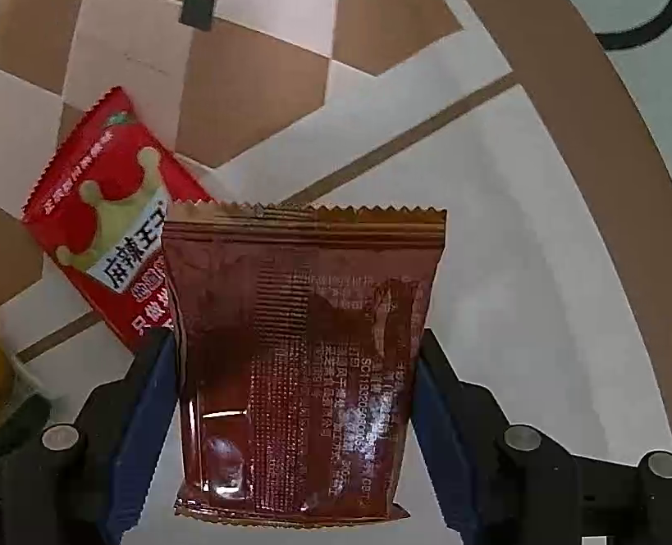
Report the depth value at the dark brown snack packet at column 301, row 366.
11.5 cm
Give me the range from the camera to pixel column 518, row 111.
14.7 cm
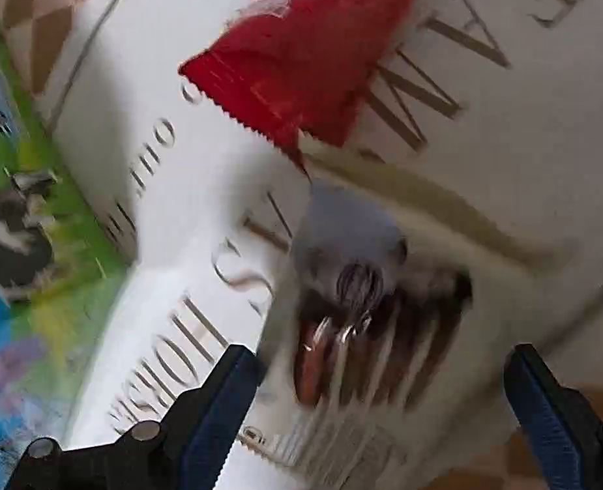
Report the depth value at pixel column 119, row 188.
15.1 cm
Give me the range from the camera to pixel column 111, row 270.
15.0 cm
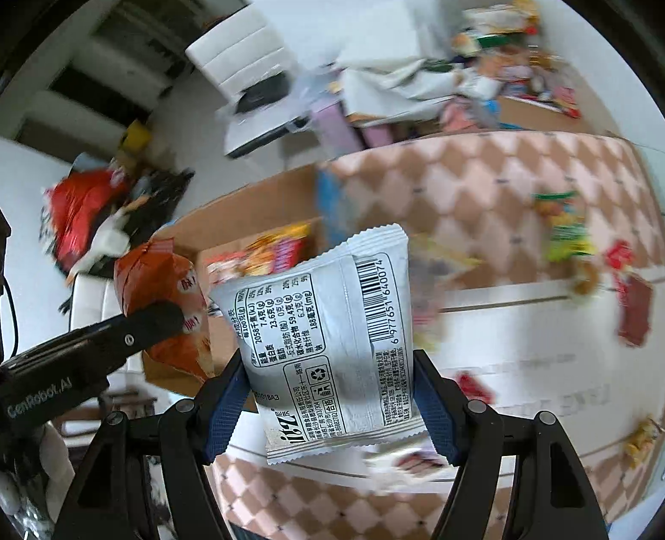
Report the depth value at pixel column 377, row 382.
11.8 cm
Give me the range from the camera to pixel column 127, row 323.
10.9 cm
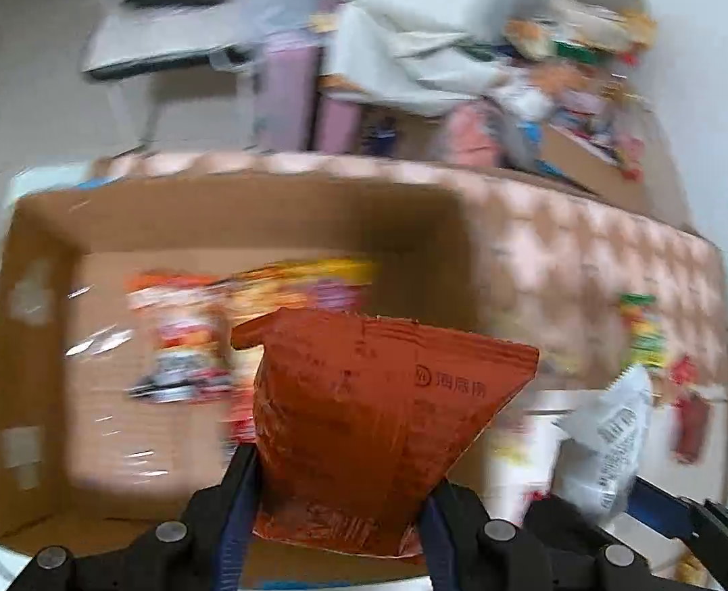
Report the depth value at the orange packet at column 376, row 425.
8.6 cm
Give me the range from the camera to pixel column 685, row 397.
40.6 cm
